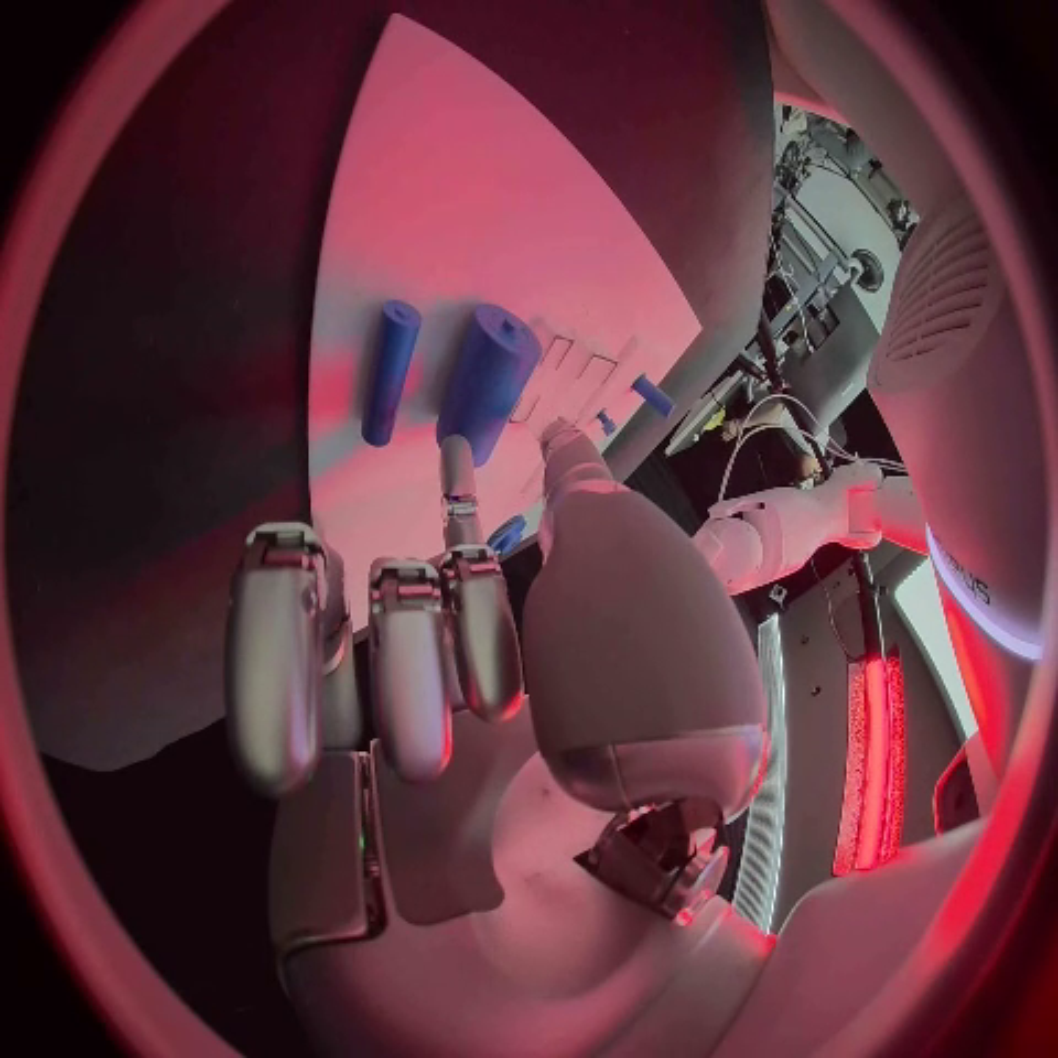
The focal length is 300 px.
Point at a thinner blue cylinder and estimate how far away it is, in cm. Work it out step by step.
Location: (389, 366)
Endpoints: (376, 446), (403, 304)
Span in pixels = √((403 − 376)² + (446 − 304)²) = 145 px
Actual span ≈ 4.8 cm
Distance = focal length × actual span ÷ span in pixels = 300 × 4.8 ÷ 145 = 9.9 cm
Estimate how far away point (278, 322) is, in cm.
6.8
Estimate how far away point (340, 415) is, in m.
0.109
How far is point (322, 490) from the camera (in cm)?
13.1
